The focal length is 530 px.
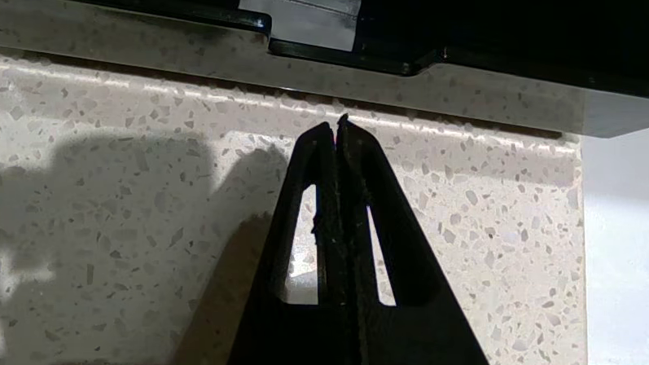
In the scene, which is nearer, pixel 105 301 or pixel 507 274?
pixel 105 301

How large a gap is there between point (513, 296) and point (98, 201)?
0.478 feet

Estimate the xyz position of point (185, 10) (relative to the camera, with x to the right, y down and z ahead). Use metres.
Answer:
(-0.033, -0.040, 0.122)

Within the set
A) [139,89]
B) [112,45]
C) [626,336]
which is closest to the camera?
[112,45]

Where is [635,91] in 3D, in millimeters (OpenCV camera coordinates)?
(86, -25, 150)

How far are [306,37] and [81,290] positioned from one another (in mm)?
105

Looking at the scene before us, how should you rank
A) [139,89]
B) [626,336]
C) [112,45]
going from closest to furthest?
[112,45] < [139,89] < [626,336]

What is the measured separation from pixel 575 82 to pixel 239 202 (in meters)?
0.105

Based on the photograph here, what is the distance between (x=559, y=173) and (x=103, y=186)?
0.541ft

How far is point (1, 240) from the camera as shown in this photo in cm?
15.5

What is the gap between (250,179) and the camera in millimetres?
176

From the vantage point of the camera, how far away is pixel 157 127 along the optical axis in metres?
0.171

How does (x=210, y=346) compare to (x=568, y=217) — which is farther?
(x=568, y=217)

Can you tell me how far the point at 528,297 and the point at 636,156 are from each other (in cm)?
25.0

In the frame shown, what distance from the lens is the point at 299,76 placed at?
156 millimetres

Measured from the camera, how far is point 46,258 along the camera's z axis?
0.157 m

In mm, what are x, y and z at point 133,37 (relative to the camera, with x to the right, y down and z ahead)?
(-51, -38, 136)

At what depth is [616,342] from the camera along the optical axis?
347 mm

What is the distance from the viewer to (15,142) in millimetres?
160

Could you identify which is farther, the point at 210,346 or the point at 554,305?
the point at 554,305

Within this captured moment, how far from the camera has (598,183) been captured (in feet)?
1.222

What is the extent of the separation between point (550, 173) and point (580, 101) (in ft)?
0.171

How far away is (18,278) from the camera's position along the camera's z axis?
0.154m
